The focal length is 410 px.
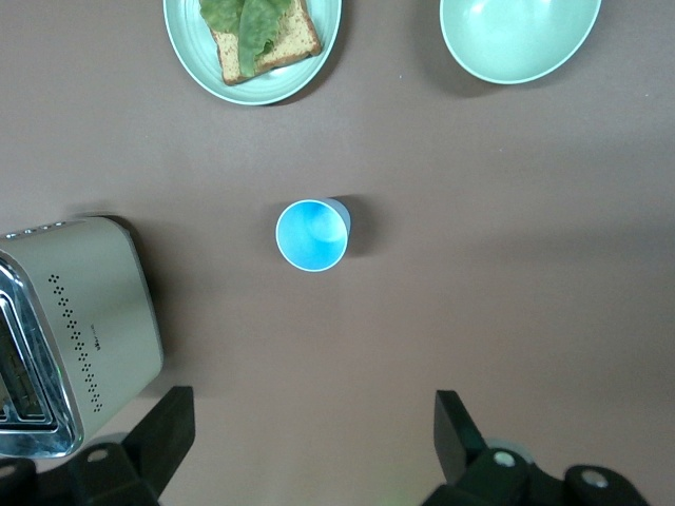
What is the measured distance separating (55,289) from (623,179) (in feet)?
2.009

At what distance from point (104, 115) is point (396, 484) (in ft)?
2.130

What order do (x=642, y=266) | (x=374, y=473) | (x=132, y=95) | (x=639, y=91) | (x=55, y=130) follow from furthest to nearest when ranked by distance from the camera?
(x=374, y=473) > (x=55, y=130) > (x=132, y=95) > (x=642, y=266) > (x=639, y=91)

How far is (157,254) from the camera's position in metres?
0.562

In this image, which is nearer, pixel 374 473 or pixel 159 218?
pixel 159 218

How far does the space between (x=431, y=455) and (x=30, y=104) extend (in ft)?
2.368

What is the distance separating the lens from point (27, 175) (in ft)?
1.846

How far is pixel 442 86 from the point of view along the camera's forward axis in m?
0.439

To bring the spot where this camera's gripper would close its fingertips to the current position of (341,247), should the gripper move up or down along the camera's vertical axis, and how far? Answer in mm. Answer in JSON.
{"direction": "up", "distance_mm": 74}

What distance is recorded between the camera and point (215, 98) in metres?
0.487

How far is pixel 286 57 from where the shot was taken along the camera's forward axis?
0.436m

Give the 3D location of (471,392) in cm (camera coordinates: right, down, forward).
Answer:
(17.2, 17.8, 53.5)

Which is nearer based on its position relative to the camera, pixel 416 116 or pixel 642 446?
pixel 416 116

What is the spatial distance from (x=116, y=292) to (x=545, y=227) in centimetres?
51.8

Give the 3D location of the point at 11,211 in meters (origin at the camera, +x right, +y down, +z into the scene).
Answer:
(-0.476, -0.067, 0.585)

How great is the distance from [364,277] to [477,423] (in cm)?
25.2

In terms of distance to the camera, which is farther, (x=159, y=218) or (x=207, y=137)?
(x=159, y=218)

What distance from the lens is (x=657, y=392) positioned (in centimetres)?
49.1

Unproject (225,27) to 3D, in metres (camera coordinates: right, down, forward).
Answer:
(-0.123, -0.245, 0.432)

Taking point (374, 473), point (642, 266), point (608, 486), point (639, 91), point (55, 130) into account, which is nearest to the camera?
point (608, 486)

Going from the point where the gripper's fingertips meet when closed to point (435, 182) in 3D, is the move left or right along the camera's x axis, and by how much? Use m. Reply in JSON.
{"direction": "right", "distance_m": 0.118}

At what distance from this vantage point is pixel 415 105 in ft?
1.473

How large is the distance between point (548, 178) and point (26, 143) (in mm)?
665

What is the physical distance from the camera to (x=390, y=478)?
1.969ft

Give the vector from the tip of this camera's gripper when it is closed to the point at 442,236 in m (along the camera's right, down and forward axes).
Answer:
(0.131, -0.087, 0.320)

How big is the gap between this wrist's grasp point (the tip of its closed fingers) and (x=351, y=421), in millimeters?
453

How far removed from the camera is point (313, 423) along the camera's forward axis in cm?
59.6
